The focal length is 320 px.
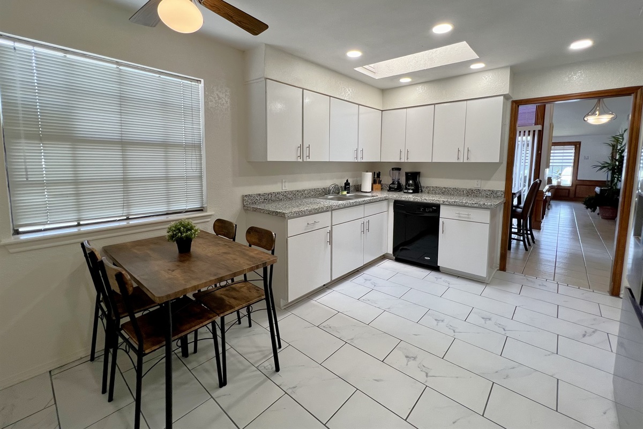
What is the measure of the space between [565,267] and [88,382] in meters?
5.04

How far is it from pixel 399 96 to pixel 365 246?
2072 mm

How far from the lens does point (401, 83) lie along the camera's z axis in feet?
13.4

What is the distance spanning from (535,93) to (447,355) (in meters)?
3.01

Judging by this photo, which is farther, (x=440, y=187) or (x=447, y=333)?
(x=440, y=187)

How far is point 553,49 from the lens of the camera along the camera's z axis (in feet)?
9.31

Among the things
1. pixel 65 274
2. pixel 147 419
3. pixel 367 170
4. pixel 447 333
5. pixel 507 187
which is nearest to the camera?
pixel 147 419

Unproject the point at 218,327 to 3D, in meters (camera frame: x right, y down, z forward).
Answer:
(-0.84, 0.92, 2.60)

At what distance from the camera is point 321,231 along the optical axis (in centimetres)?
316

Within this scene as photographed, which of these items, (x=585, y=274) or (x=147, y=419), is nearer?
(x=147, y=419)

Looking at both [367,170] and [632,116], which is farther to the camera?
[367,170]

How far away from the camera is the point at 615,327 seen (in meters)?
2.62

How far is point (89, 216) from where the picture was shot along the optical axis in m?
2.26

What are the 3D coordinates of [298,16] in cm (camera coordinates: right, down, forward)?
(-16, -143, 229)

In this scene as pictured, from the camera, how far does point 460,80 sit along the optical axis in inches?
146

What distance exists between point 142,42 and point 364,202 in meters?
2.52

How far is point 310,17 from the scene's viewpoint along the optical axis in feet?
7.57

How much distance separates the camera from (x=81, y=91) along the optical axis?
7.01 feet

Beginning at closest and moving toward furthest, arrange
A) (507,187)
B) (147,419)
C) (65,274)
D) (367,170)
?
(147,419), (65,274), (507,187), (367,170)

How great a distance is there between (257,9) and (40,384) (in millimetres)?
2796

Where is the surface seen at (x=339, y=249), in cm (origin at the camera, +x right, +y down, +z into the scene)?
(19, 38, 343)

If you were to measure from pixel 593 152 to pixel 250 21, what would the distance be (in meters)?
13.5

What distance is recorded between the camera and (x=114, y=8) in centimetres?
218
